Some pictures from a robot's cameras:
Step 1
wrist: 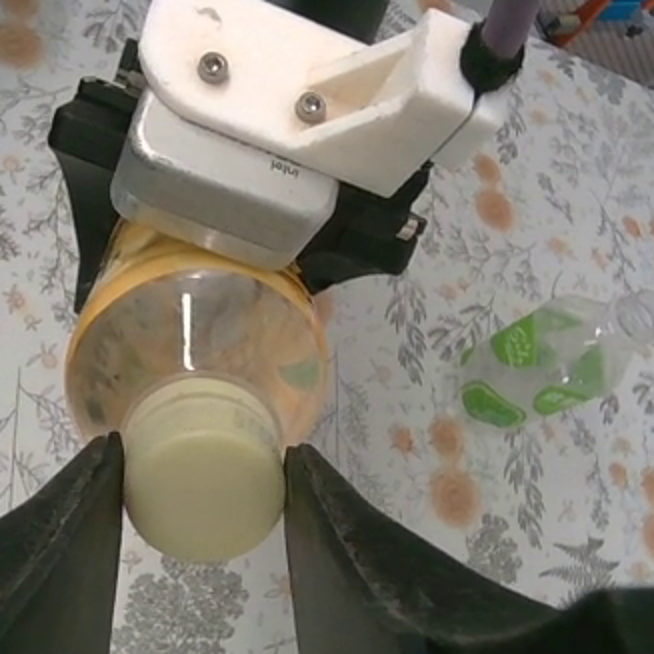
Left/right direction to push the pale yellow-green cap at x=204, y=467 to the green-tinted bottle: right.
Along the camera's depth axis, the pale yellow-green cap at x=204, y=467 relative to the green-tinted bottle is closer.
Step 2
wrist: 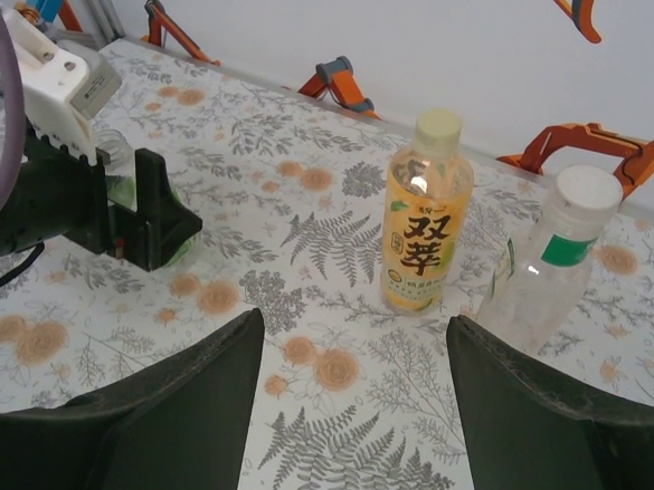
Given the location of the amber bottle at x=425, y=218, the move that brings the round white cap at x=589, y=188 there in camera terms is 9.0 cm left, 1.2 cm down and 5.6 cm forward.
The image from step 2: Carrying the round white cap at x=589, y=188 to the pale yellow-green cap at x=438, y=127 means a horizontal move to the left in the frame.
